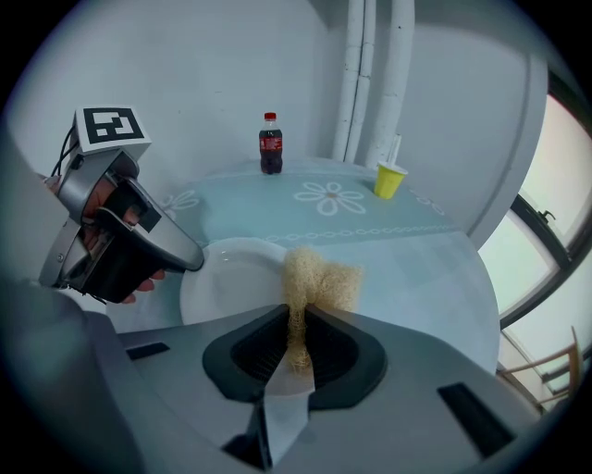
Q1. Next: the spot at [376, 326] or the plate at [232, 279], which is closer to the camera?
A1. spot at [376, 326]

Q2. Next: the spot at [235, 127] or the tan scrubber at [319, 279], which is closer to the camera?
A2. tan scrubber at [319, 279]

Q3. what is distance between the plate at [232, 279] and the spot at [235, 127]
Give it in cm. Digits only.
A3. 65.6

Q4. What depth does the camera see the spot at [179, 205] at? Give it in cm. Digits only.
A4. 24.5

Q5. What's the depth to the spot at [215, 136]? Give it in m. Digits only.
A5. 0.454

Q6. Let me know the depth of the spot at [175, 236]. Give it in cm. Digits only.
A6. 10.0

